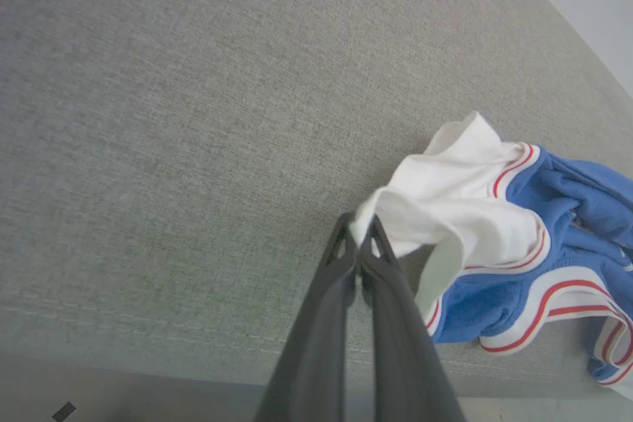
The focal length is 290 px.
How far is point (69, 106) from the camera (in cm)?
10.3
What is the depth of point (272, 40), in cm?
14.0
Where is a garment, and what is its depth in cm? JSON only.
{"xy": [557, 239], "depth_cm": 19.1}
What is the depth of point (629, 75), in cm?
112.0
